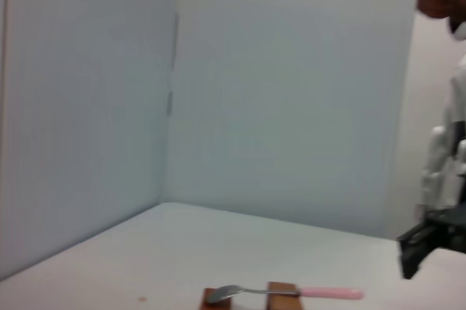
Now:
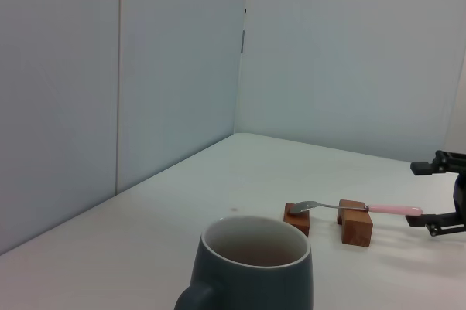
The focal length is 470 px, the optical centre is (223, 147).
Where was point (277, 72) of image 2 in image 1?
[205, 137]
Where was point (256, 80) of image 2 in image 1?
[183, 146]
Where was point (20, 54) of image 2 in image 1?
out of view
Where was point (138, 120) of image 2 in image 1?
[26, 191]
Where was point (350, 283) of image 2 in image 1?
out of view
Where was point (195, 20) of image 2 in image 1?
[106, 78]
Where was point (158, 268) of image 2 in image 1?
out of view
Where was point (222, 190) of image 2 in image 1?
[131, 274]
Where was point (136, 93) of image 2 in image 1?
[23, 159]
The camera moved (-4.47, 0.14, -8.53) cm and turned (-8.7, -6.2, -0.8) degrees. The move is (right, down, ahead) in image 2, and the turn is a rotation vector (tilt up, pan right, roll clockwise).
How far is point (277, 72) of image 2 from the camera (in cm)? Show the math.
Same point in image 1: (205, 137)
Lens distortion: small
Corrected for the turn = (205, 137) rotated by (8.7, 6.2, 0.8) degrees = (257, 65)
Shift in x = 257 − 277 = -20 px
Pixels from centre = 257 − 223 = 34 px
Depth = (focal length × move right − pixels from centre × move ahead) / shift = (470 × (-4.47) − 34 × (-8.53)) / (-20) = (-2100.9 − (-290.02)) / (-20) = -1810.88 / (-20) = 90.5 cm
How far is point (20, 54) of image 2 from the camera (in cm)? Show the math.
Same point in image 1: out of view, so can't triangulate
Depth by eye ≈ 43.0 cm
